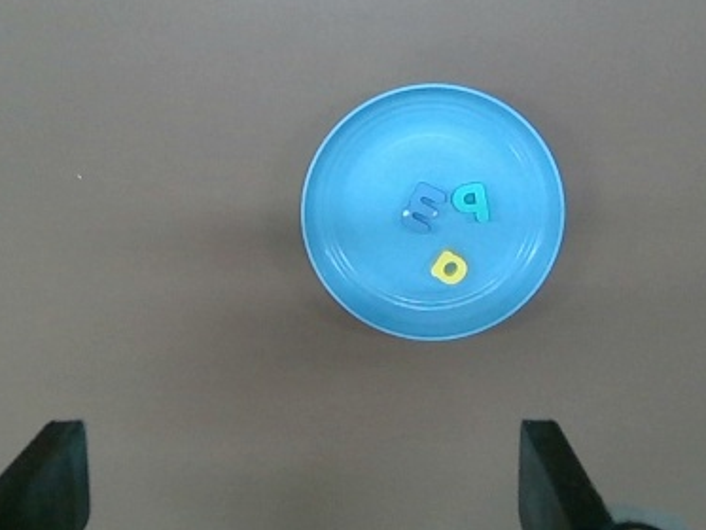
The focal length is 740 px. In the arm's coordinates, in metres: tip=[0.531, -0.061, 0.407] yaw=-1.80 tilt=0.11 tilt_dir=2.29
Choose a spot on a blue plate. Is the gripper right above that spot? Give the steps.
Blue plate: at (432, 209)
Spot straight below the gripper: (371, 148)
Error right in the image ≈ 0.046 m
Error up in the image ≈ -0.048 m
Image right, in the arm's axes = (cos(yaw), sin(yaw)) = (cos(-1.80), sin(-1.80)) = (-0.227, -0.974)
Image up, in the arm's axes = (-sin(yaw), cos(yaw)) = (0.974, -0.227)
Move = error right · image right + error up · image up = 0.046 · (-0.227, -0.974) + (-0.048) · (0.974, -0.227) = (-0.057, -0.034) m
Target = tip + move = (0.531, -0.061) + (-0.057, -0.034) = (0.474, -0.095) m
Length of the move = √((-0.057)² + (-0.034)²) = 0.066 m
Lined up (within 0.02 m)? 0.066 ≥ 0.02, so no
